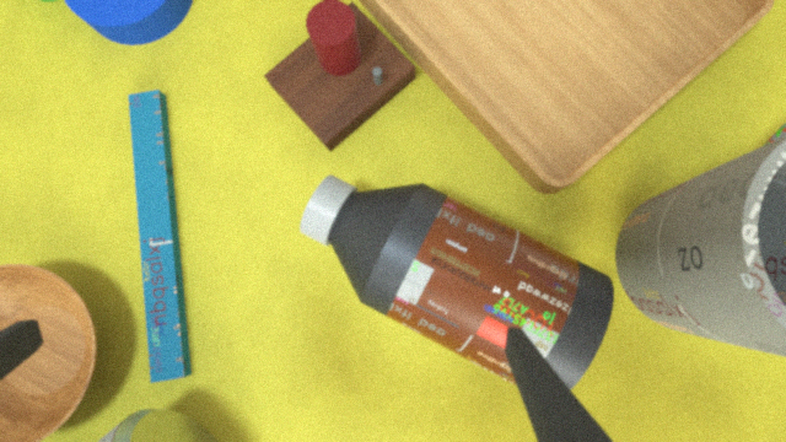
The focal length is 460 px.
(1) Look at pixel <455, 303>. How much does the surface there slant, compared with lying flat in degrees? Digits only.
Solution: 23
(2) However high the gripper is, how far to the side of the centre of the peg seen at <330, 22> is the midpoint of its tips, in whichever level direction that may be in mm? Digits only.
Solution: 129
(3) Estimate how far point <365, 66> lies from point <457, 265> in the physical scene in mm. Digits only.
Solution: 121
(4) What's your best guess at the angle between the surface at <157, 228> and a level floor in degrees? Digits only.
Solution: 0
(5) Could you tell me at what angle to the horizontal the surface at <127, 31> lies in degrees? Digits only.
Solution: 89
